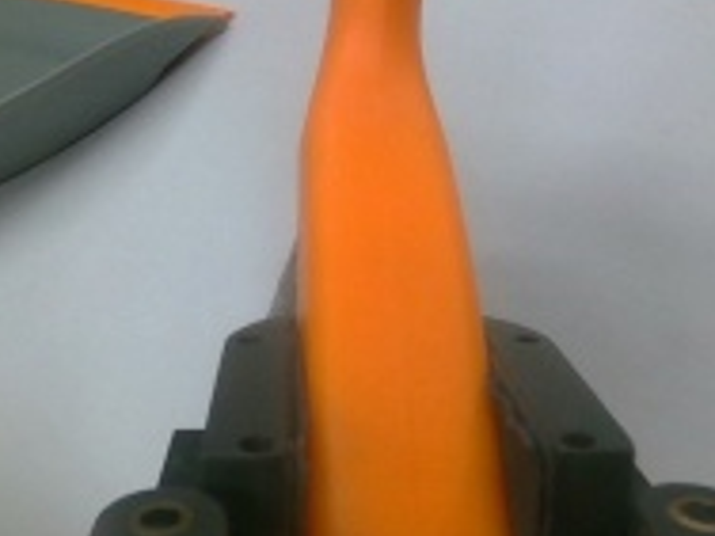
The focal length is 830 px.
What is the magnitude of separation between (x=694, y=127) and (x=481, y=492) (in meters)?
0.14

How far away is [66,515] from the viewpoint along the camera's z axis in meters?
0.17

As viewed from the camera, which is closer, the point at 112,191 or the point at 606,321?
the point at 606,321

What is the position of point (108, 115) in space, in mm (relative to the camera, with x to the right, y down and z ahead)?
(-78, -47, 259)

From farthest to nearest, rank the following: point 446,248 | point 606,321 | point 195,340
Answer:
point 195,340 > point 606,321 > point 446,248

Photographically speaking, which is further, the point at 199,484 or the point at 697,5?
the point at 697,5

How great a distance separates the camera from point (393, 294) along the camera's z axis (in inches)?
3.58

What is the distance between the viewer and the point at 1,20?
1.039 feet

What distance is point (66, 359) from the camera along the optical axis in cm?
19.7

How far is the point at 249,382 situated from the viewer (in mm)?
90

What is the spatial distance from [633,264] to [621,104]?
1.96 inches

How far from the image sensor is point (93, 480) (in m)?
0.17

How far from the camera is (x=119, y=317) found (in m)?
0.20

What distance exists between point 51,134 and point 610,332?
0.577 feet

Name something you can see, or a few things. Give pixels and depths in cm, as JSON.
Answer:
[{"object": "brush handle", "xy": [389, 264], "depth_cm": 9.2}]

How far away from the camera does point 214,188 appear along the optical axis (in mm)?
224

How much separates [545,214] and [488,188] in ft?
0.05

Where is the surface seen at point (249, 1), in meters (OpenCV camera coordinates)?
(-0.037, -0.089, 0.285)
